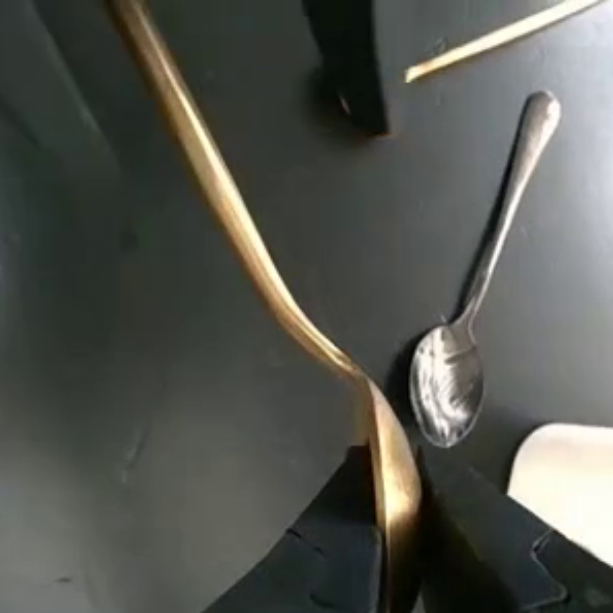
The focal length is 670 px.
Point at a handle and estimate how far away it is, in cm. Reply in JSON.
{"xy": [541, 116], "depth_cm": 31.6}
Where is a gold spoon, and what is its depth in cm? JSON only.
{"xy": [389, 444], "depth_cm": 9.1}
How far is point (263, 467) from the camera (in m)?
0.279
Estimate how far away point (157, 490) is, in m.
0.263
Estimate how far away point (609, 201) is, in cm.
33.6
